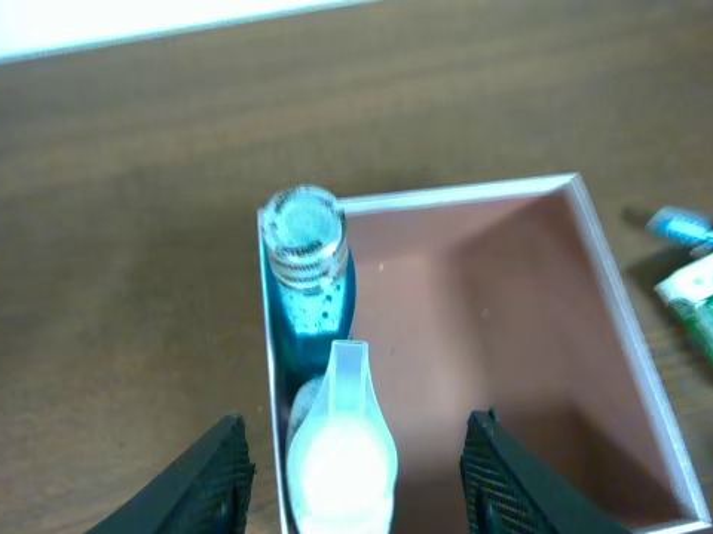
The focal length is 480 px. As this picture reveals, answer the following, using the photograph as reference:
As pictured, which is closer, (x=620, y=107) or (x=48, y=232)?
(x=48, y=232)

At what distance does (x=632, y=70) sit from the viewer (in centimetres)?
45.5

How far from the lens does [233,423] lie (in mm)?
88

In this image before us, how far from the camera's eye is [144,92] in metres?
0.42

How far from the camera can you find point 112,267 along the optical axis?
358 mm

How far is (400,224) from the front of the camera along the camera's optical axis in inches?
12.06

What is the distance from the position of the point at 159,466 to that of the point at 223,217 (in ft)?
0.60

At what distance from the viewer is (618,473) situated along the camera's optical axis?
292mm

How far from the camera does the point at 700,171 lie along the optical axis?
1.343 ft

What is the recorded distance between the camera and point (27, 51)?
43.8 cm

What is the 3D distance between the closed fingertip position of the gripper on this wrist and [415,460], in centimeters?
23.5

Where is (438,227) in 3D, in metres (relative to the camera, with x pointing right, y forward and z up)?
(0.054, 0.318, 0.026)

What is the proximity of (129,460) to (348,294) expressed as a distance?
19.7 centimetres

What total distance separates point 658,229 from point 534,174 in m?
0.10

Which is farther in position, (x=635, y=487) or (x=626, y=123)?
(x=626, y=123)

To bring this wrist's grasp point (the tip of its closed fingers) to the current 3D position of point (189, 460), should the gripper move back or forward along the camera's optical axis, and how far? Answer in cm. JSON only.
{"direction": "back", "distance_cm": 2.2}

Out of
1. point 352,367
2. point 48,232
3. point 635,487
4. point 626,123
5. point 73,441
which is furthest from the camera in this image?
point 626,123

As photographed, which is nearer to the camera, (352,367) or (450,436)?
(352,367)

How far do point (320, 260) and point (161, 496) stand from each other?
0.415 feet

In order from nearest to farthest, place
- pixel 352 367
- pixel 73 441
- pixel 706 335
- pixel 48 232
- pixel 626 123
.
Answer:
pixel 352 367, pixel 73 441, pixel 706 335, pixel 48 232, pixel 626 123

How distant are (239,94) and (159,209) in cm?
12.9

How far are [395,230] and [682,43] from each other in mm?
392

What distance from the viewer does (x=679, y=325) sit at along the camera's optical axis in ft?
1.15

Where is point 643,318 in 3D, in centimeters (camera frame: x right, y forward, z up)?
(21.3, 35.3, -3.8)

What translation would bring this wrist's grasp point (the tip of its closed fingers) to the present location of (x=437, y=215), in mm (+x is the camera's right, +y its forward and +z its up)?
(51, 207, 66)

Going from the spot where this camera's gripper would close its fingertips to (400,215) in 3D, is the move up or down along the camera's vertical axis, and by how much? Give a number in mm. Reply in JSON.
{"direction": "up", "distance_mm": 65}

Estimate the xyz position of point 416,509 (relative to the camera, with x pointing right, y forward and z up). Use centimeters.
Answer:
(3.7, 29.7, -15.1)
